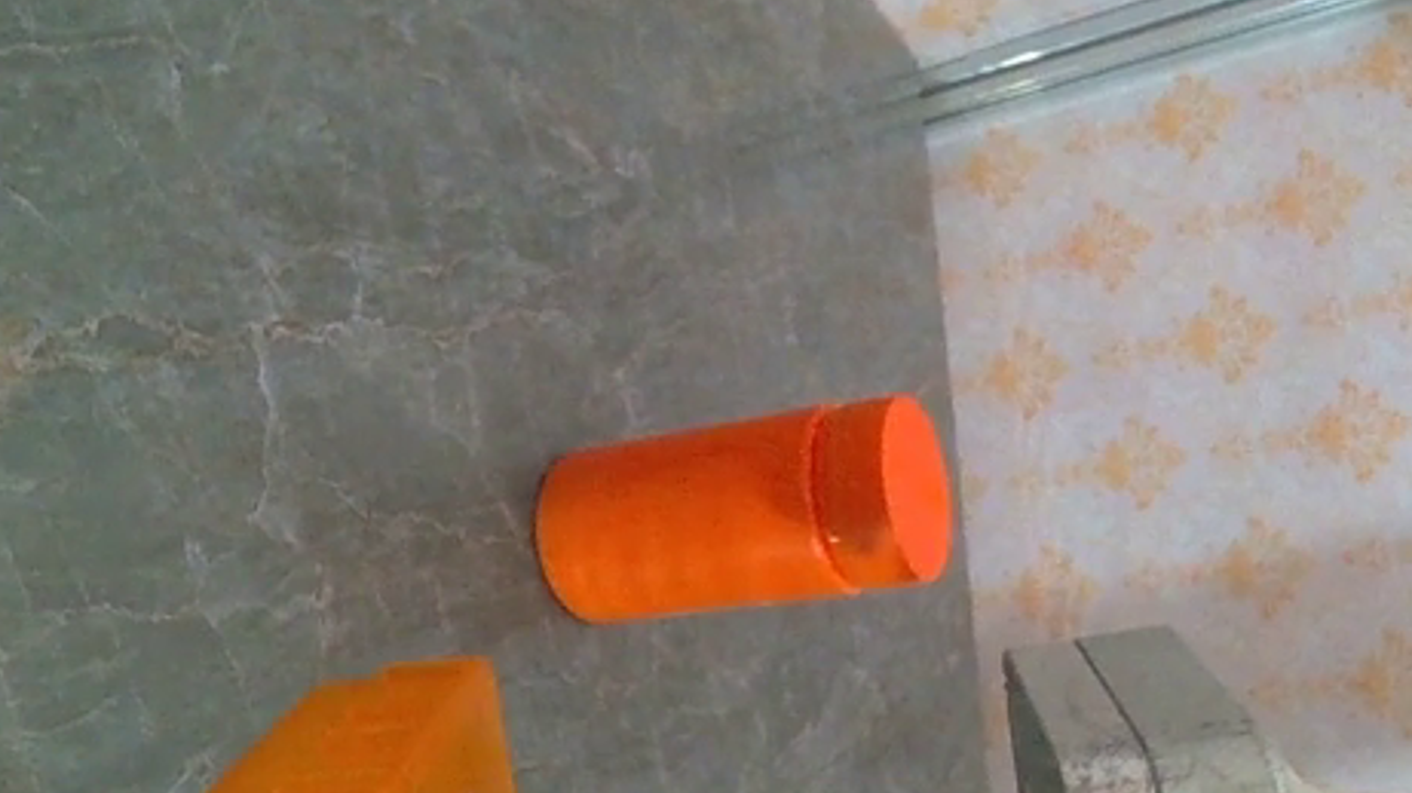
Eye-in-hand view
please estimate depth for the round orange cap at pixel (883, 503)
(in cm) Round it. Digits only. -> 30
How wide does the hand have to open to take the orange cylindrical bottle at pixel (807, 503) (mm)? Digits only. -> 49
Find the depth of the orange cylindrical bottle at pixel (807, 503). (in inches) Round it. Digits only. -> 12
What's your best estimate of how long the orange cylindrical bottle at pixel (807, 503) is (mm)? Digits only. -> 116
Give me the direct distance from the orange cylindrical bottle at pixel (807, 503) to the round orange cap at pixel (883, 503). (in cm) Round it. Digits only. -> 2
